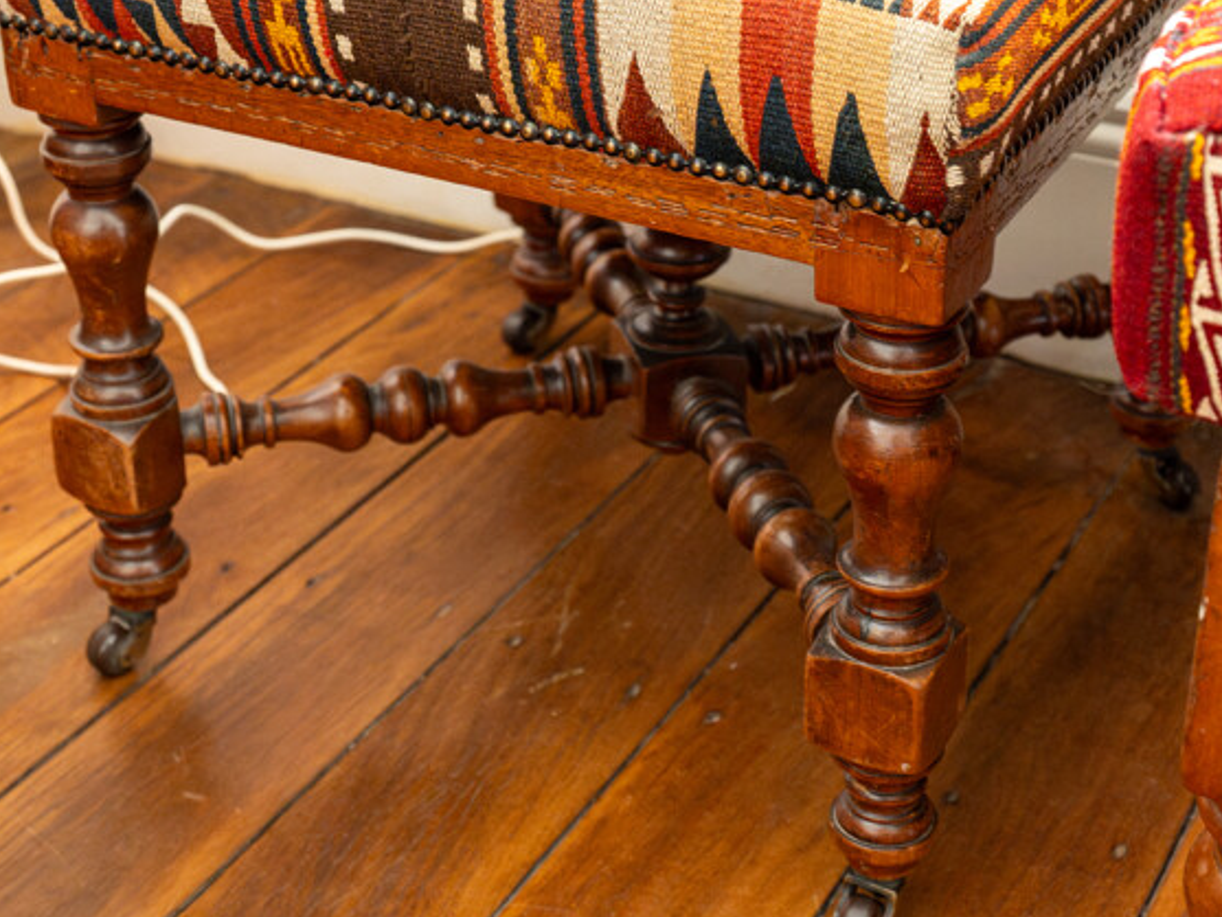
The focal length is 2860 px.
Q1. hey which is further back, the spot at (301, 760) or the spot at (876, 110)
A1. the spot at (301, 760)

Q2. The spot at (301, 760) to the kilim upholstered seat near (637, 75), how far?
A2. 0.52 metres

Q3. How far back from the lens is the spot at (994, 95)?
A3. 1.28 metres

